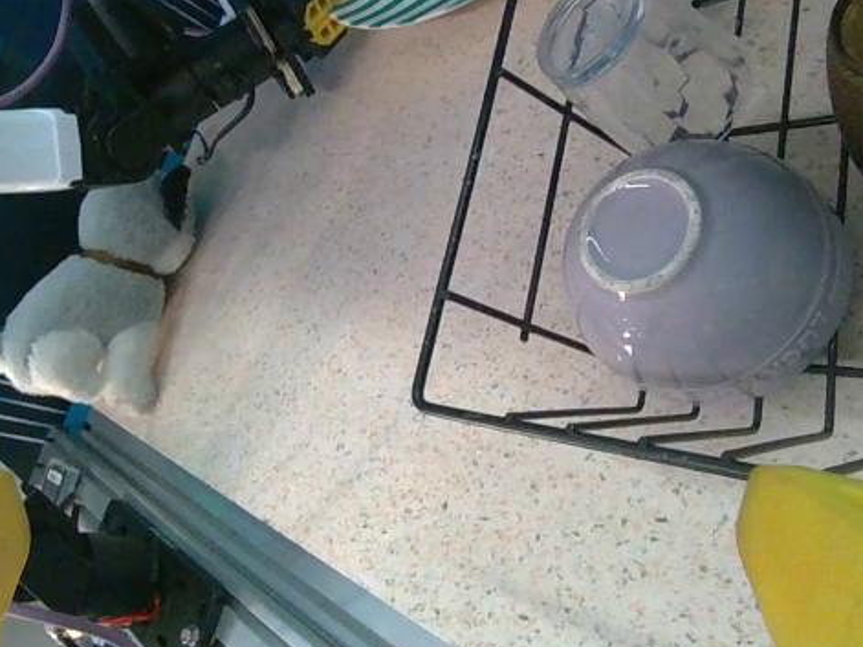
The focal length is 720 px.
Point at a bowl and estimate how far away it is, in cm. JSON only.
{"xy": [706, 259], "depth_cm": 25.9}
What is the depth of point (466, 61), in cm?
53.4
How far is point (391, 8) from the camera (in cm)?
56.2
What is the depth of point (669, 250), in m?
0.267
